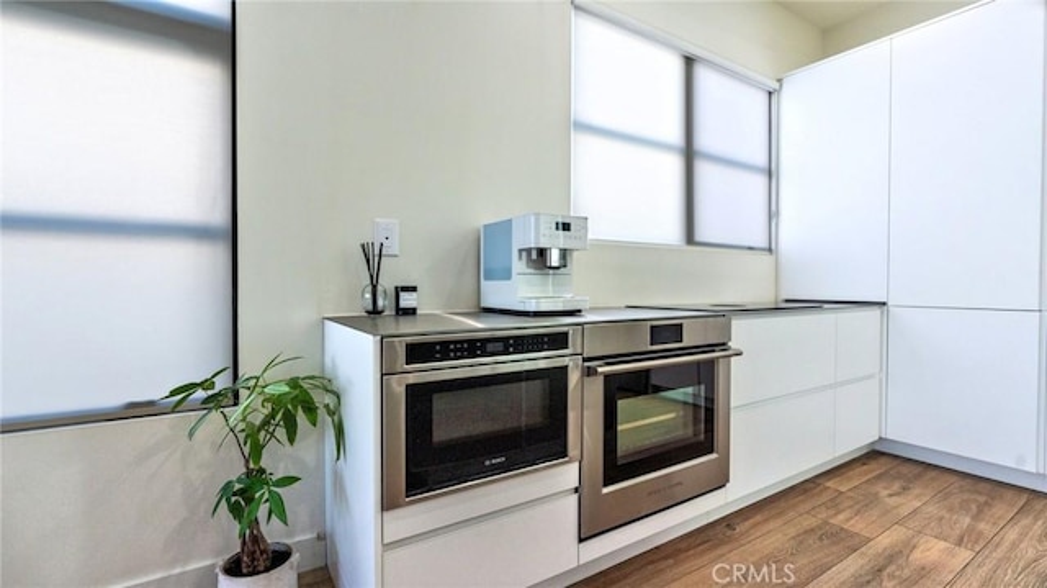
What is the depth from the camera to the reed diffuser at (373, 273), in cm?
179.2
